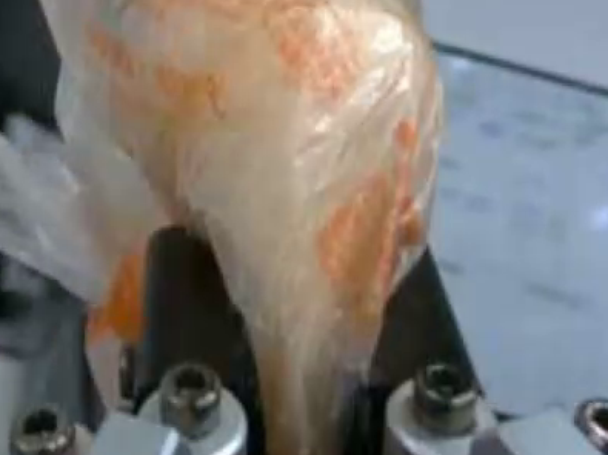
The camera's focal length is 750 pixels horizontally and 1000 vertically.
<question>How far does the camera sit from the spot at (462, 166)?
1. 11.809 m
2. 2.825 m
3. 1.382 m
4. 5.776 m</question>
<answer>2</answer>
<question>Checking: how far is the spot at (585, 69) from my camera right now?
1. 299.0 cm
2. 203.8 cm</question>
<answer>1</answer>
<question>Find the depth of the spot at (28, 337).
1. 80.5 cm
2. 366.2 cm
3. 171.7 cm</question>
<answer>3</answer>
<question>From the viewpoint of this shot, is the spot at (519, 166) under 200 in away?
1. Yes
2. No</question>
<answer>1</answer>
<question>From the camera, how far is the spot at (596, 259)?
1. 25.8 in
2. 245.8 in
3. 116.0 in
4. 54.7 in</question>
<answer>3</answer>
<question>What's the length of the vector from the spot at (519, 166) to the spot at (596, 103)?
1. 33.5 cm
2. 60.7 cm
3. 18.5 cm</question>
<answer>1</answer>
